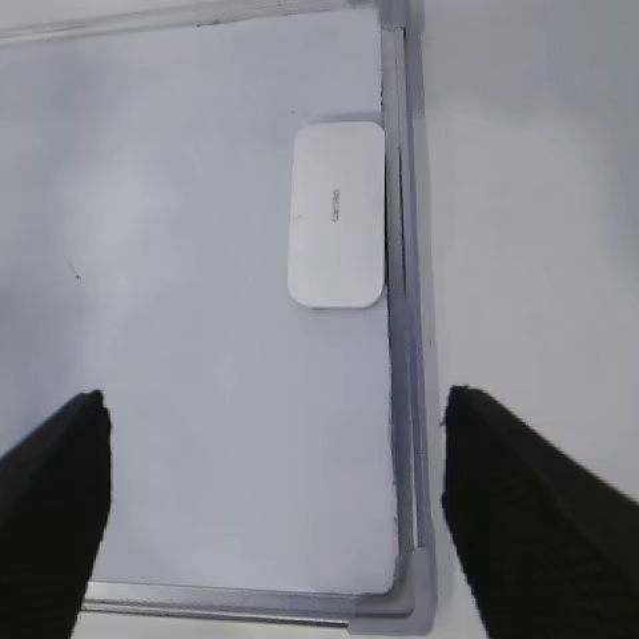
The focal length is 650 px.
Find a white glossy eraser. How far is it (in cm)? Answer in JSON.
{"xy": [337, 258], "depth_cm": 41.8}
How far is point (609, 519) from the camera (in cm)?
7.6
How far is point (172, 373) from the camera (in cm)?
45.2
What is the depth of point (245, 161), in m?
0.487
